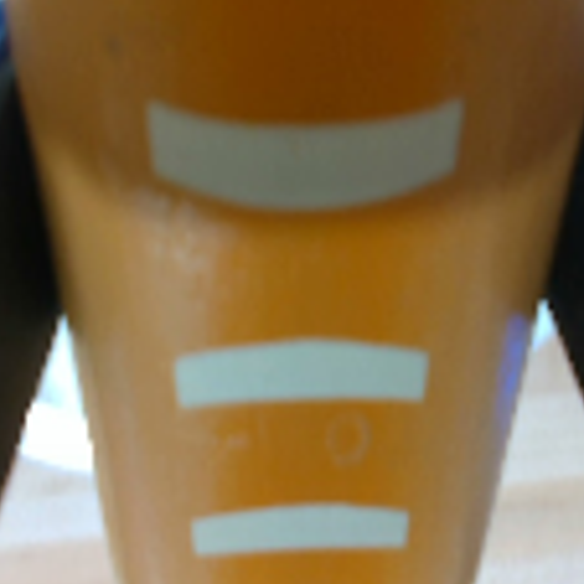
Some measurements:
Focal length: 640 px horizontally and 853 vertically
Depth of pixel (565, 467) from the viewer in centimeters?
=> 28.1
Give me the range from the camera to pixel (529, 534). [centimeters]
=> 28.0
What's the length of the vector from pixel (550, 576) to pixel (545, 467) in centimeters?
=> 3.4
